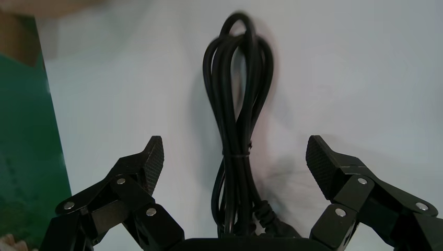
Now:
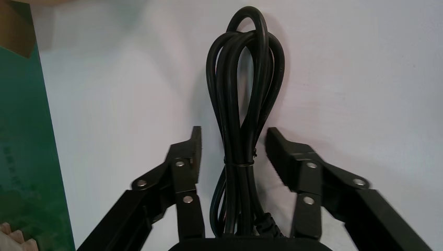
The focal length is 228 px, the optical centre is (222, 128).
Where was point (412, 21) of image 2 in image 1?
[384, 18]
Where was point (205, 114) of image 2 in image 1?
[203, 111]
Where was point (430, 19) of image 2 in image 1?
[399, 17]
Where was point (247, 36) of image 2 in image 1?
[238, 39]
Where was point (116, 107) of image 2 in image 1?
[120, 110]
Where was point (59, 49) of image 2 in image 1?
[64, 57]
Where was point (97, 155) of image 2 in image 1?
[103, 156]
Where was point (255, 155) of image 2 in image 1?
[250, 147]
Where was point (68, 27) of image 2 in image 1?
[71, 36]
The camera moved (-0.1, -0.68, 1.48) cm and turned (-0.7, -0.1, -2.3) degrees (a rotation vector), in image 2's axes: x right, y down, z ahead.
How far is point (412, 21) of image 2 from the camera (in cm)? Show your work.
Same point in image 1: (384, 18)
Lens distortion: small
Corrected for the turn = (384, 18) rotated by (0.7, 0.1, 2.3) degrees = (390, 21)
Shift in x = 390 - 412 = -22 px
Pixels from centre = 390 - 222 = 168 px
Depth = (focal length * move right - pixels from centre * move ahead) / shift = (228 * (-0.1) - 168 * 1.48) / (-22) = (-22.8 - 248.64) / (-22) = -271.44 / (-22) = 12.3 cm
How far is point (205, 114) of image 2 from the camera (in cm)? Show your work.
Same point in image 1: (203, 111)
Lens distortion: small
Corrected for the turn = (203, 111) rotated by (0.7, 0.1, 2.3) degrees = (204, 107)
Shift in y = 107 - 114 = -7 px, too small to triangulate
Depth by eye ≈ 19.9 cm
